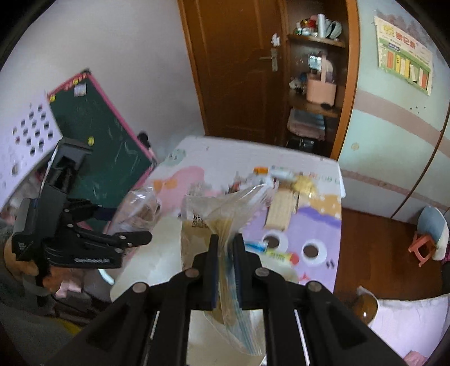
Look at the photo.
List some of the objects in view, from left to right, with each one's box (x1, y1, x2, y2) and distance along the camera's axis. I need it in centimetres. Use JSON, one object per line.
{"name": "green chalkboard", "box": [48, 70, 156, 207], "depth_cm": 69.5}
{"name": "blue tube", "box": [244, 241, 268, 253], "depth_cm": 35.7}
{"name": "wooden block", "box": [265, 189, 296, 231], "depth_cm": 41.8}
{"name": "wooden block", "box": [277, 180, 292, 191], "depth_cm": 45.1}
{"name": "wooden block", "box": [292, 192, 300, 214], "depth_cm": 44.9}
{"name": "pink container", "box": [306, 72, 336, 106], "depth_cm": 74.6}

